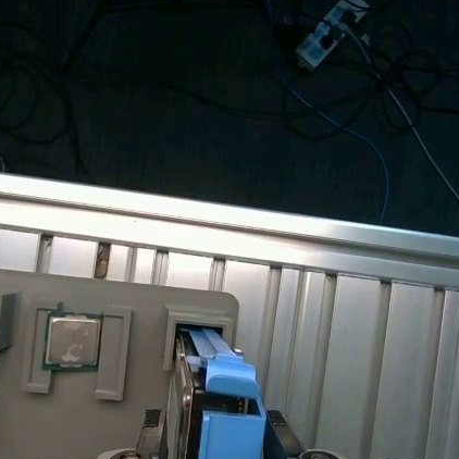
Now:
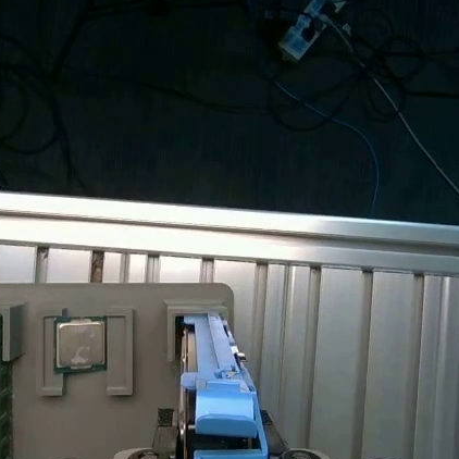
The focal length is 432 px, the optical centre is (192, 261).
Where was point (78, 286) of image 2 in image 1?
[78, 280]
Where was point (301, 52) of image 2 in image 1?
[318, 60]
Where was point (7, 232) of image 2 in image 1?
[9, 216]
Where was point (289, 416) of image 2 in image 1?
[294, 428]
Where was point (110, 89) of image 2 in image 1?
[123, 85]
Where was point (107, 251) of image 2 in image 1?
[113, 244]
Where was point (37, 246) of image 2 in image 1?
[41, 233]
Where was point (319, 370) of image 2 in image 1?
[328, 382]
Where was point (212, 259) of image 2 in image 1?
[224, 259]
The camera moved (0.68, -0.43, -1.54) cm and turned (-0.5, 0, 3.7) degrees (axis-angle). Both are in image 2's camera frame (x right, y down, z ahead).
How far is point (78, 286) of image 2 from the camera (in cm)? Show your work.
Same point in image 1: (78, 280)
Lens distortion: small
Corrected for the turn = (78, 280) rotated by (0.5, 0, -3.7) degrees = (79, 284)
Parallax in y = 284 - 286 = -2 px, too small to triangulate
Depth by eye ≈ 30.5 cm
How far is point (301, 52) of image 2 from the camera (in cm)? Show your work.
Same point in image 1: (318, 60)
Lens distortion: small
Corrected for the turn = (318, 60) rotated by (0.5, 0, -3.7) degrees = (305, 48)
Parallax in x = 305 - 301 = 4 px, too small to triangulate
Depth by eye ≈ 114.6 cm
